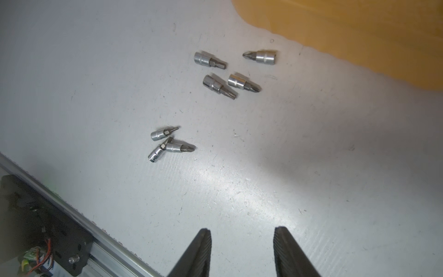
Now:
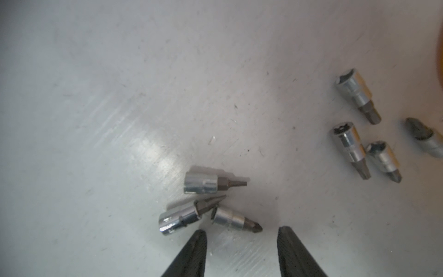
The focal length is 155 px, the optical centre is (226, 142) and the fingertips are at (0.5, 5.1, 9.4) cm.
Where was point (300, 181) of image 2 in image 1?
[204, 116]
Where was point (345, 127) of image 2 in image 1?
[205, 78]
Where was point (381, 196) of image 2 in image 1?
[257, 105]
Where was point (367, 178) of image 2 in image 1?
[236, 97]
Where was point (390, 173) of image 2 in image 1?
[245, 88]
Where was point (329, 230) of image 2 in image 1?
[235, 139]
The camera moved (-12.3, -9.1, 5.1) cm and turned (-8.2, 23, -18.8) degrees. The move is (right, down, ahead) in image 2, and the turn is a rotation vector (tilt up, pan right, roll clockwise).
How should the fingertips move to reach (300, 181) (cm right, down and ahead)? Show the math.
Same point in image 1: (204, 116)
Lens distortion: small
With the camera's turn undone = (204, 116) rotated by (8.2, -23, 18.8) degrees = (148, 69)
Disparity in x = 148 - 300 = -152 px
Pixels from centre = 148 - 226 = -78 px
Depth = (focal length * move right - pixels from centre * move ahead) / disparity = (155 * (-12.3) - (-78) * 5.1) / (-152) = (-1906.5 - (-397.8)) / (-152) = -1508.7 / (-152) = 9.9 cm
Right of the camera ~ 4.8 cm
Down from the camera ~ 2.3 cm
From the fingertips = (right, down, depth) - fingertips = (4.8, 2.3, 9.9) - (0.5, 5.1, 9.4) = (4.3, -2.8, 0.5) cm
If I closed now, would that point be between the fingertips? no
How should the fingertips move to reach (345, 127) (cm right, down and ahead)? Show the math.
Same point in image 1: (205, 78)
Lens distortion: small
With the camera's turn undone = (205, 78) rotated by (8.2, -23, 18.8) degrees = (163, 25)
Disparity in x = 163 - 345 = -182 px
Pixels from centre = 163 - 226 = -63 px
Depth = (focal length * move right - pixels from centre * move ahead) / disparity = (155 * (-12.3) - (-63) * 5.1) / (-182) = (-1906.5 - (-321.3)) / (-182) = -1585.2 / (-182) = 8.7 cm
Right of the camera = (x - centre x) * depth / focal length = (345 - 226) * 8.7 / 155 = 6.7 cm
Down from the camera = (y - centre y) * depth / focal length = (127 - 142) * 8.7 / 155 = -0.8 cm
From the fingertips = (right, down, depth) - fingertips = (6.7, -0.8, 8.7) - (0.5, 5.1, 9.4) = (6.2, -5.9, -0.7) cm
If I closed now, would that point be between the fingertips? no
